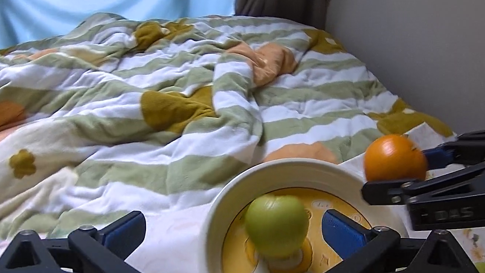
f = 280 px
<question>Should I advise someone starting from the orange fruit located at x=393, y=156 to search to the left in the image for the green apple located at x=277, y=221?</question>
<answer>yes</answer>
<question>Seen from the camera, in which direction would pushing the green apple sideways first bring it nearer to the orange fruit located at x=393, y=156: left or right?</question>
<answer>right</answer>
